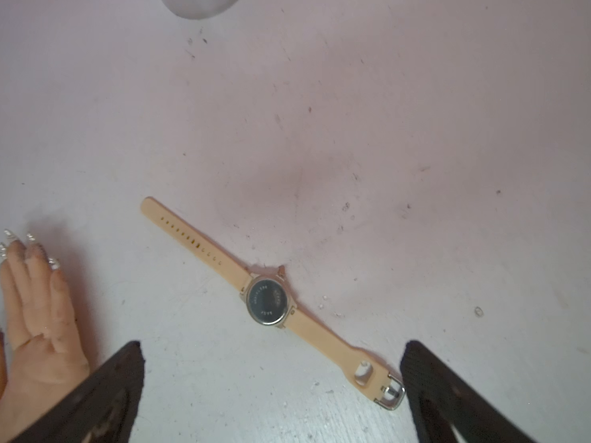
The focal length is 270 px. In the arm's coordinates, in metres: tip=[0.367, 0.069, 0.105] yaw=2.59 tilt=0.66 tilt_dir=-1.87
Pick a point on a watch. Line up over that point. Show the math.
Watch: pixel (267, 301)
Going straight down, the gripper lands at: (306, 305)
Error right in the picture: about -0.027 m
Error up in the picture: about 0.002 m
Picture right, in the arm's axes = (cos(yaw), sin(yaw)) = (cos(2.59), sin(2.59)) = (-0.852, 0.524)
Picture up, in the arm's axes = (-sin(yaw), cos(yaw)) = (-0.524, -0.852)
Move = error right * picture right + error up * picture up = -0.027 * (-0.852, 0.524) + 0.002 * (-0.524, -0.852) = (0.022, -0.016) m
Goal = tip + move = (0.367, 0.069) + (0.022, -0.016) = (0.389, 0.053) m
Length of the move = sqrt(0.022^2 + (-0.016)^2) = 0.027 m
Lined up before moving (within 0.02 m)? 0.027 >= 0.02, so no
